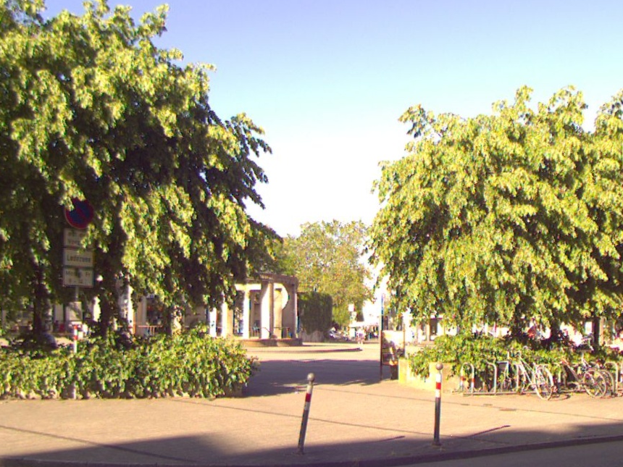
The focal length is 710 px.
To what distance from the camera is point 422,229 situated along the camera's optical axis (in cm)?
1851

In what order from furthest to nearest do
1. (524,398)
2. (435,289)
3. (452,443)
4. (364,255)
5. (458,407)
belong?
(364,255)
(435,289)
(524,398)
(458,407)
(452,443)

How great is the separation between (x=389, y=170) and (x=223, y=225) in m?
5.63

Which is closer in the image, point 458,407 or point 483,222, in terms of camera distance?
point 458,407

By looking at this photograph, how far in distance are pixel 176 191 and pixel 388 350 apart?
24.9 feet

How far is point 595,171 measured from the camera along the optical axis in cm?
1689

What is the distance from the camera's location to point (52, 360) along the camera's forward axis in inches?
523

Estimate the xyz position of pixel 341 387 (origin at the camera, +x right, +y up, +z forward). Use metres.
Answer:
(0.65, -3.20, 15.14)

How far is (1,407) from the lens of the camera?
38.1 ft

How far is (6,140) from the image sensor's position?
13354 millimetres

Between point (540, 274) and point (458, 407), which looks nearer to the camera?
point (458, 407)

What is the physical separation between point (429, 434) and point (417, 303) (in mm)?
7270

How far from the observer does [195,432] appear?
9.50 metres

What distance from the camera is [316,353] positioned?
2658 centimetres

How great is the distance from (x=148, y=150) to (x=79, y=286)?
291 centimetres

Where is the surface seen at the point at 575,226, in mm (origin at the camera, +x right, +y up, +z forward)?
(6083, 161, 16306)

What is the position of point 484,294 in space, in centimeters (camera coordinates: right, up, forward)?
(398, -133, 1617)

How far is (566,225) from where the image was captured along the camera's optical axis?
51.8 ft

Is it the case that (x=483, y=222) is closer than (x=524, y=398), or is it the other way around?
(x=524, y=398)

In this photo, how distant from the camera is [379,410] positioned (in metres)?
12.0

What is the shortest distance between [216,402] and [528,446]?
5659 millimetres

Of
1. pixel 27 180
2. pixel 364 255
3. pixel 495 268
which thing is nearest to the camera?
pixel 27 180

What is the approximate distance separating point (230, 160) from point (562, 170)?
300 inches
